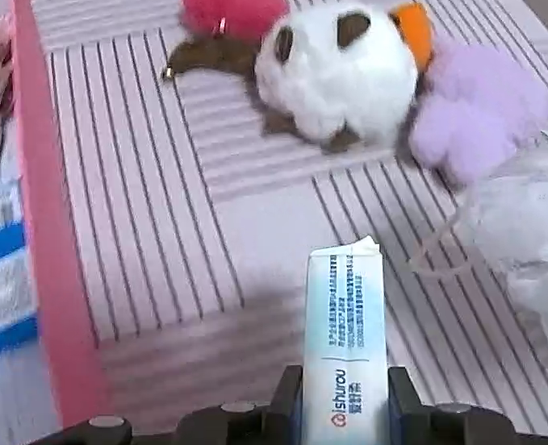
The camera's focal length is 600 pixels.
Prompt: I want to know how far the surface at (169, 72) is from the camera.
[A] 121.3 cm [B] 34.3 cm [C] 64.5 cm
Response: [B]

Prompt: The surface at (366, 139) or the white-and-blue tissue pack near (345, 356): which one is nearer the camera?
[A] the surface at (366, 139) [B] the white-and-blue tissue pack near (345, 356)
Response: [B]

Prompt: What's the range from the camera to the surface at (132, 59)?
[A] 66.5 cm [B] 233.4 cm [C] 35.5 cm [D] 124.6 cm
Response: [C]

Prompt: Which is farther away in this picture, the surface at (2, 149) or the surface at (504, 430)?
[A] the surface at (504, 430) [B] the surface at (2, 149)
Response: [B]

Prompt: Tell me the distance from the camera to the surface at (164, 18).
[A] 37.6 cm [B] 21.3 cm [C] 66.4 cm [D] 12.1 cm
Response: [A]

